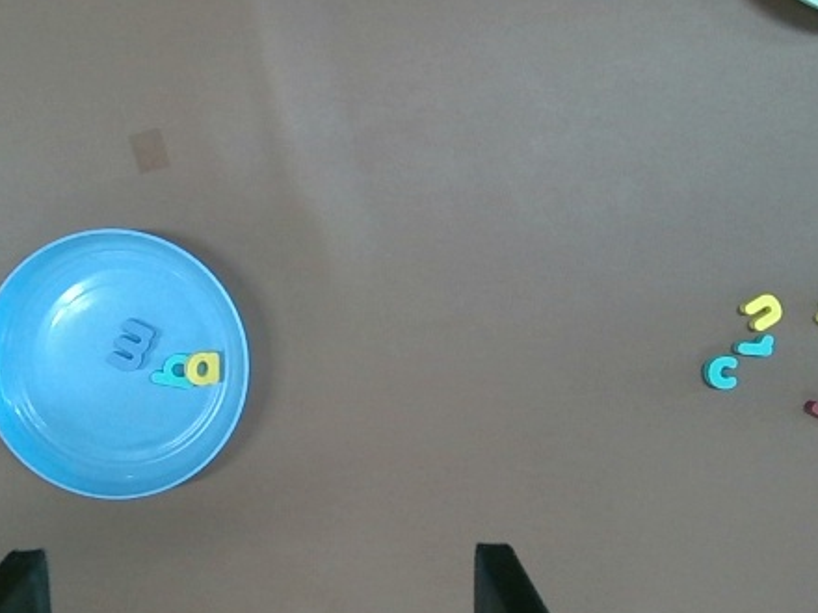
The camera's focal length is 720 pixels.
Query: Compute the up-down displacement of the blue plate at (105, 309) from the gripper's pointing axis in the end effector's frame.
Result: up: 1.4cm
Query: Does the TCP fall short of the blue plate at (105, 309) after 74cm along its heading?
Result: no
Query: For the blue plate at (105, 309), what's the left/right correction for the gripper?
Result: left: 14.4cm
